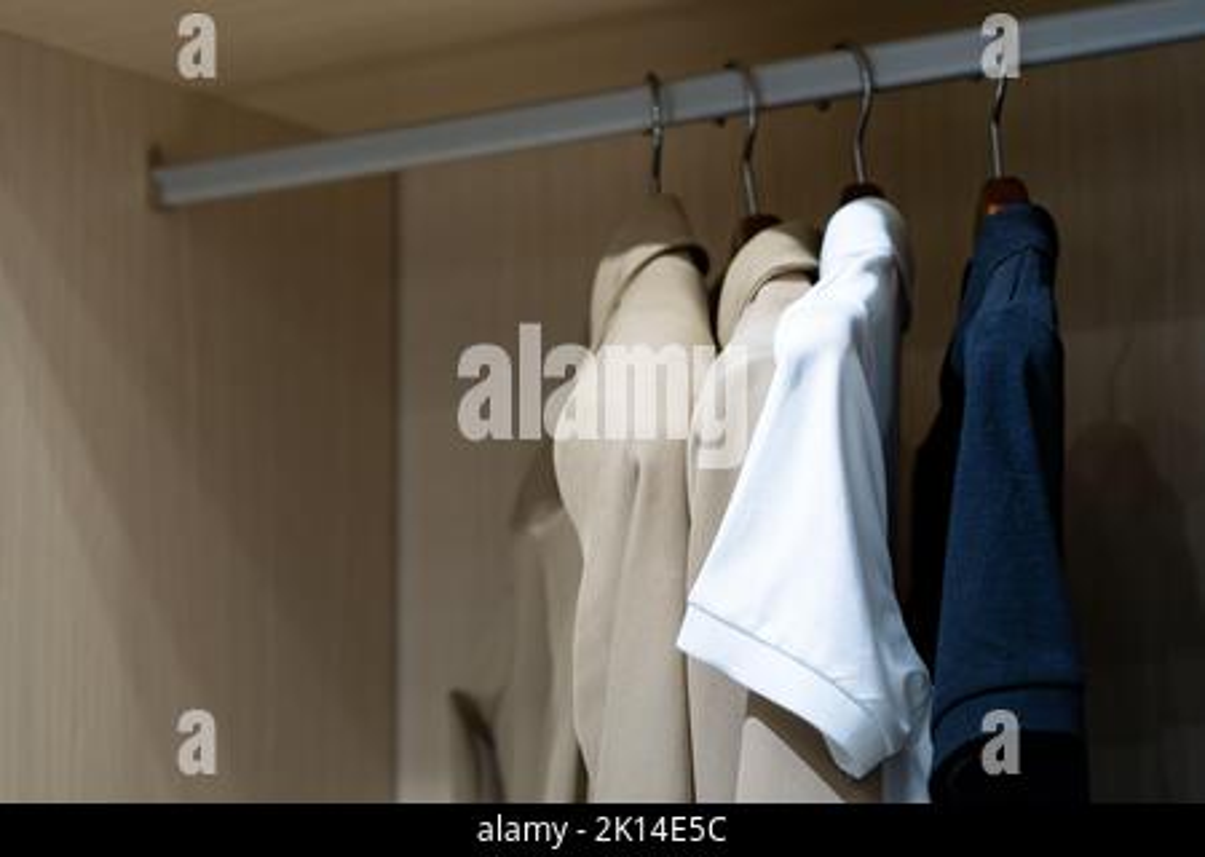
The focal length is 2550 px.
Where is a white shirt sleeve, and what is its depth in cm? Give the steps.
Location: (818, 531)
Opposite edges: (834, 756), (850, 258)
Size in the image = √((850 − 834)² + (756 − 258)²) = 498 px
Real size ≈ 25.4 cm
Distance = focal length × real size ÷ size in the image = 2550 × 25.4 ÷ 498 = 130.1 cm
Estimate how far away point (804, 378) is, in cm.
131.0
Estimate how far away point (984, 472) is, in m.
1.284
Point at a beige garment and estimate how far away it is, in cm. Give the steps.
Location: (635, 512)
Opposite edges: (625, 796), (652, 196)
Size in the image = √((652 − 625)² + (796 − 196)²) = 601 px
Real size ≈ 32.9 cm
Distance = focal length × real size ÷ size in the image = 2550 × 32.9 ÷ 601 = 139.6 cm
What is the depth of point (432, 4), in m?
1.562
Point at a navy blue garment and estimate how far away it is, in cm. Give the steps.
Location: (1000, 531)
Opposite edges: (1000, 799), (1005, 210)
Size in the image = √((1005 − 1000)² + (799 − 210)²) = 589 px
Real size ≈ 29.6 cm
Distance = focal length × real size ÷ size in the image = 2550 × 29.6 ÷ 589 = 128.1 cm
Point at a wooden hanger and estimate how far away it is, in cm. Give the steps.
Location: (748, 170)
Opposite edges: (743, 65), (748, 242)
Size in the image = √((748 − 743)² + (242 − 65)²) = 177 px
Real size ≈ 10.5 cm
Distance = focal length × real size ÷ size in the image = 2550 × 10.5 ÷ 177 = 151.3 cm
